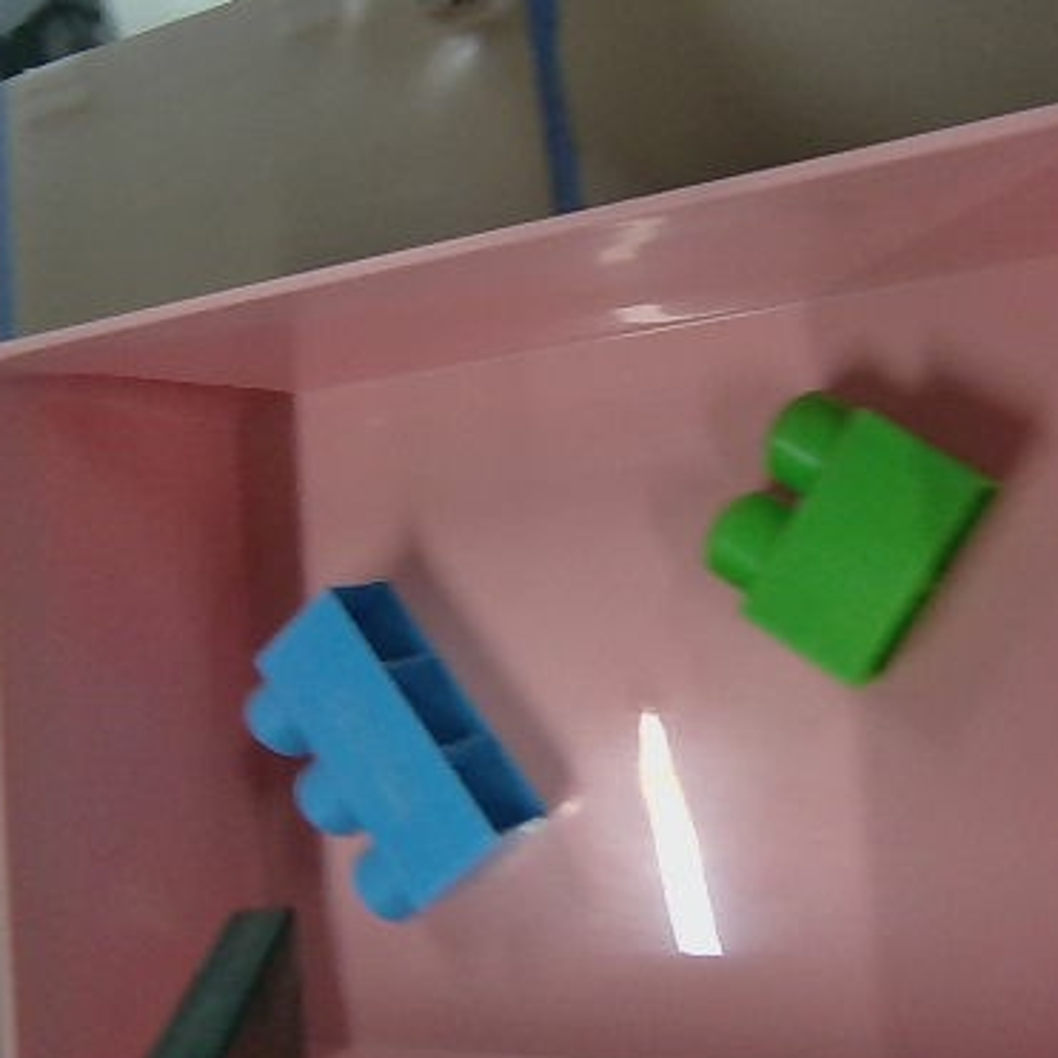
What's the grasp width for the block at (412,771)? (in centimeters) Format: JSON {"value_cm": 6.1}
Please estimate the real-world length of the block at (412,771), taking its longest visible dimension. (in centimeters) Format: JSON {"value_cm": 9.4}
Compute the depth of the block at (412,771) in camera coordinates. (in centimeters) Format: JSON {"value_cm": 39.2}
